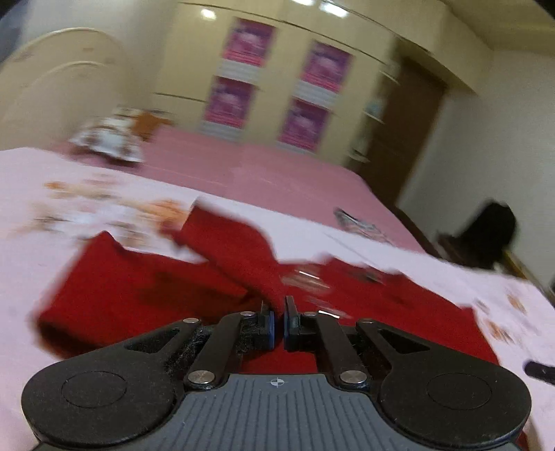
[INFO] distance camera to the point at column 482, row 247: 1.82 meters
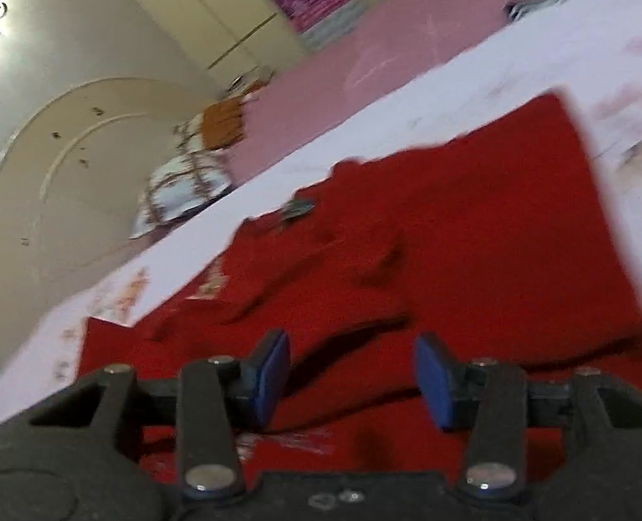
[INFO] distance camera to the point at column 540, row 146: 0.21 meters
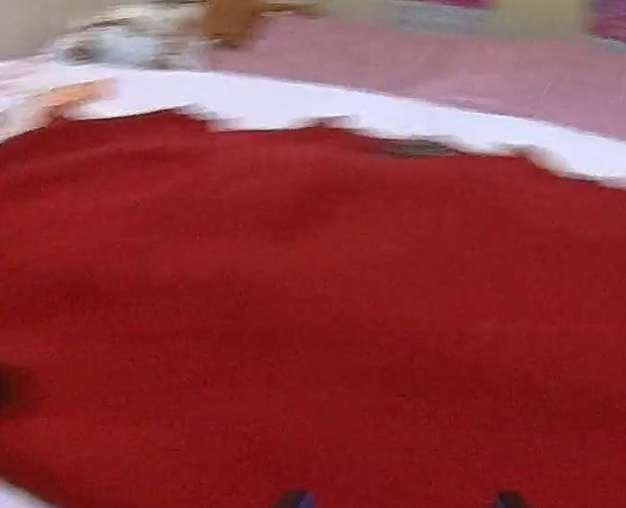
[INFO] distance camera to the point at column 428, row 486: 0.15 meters
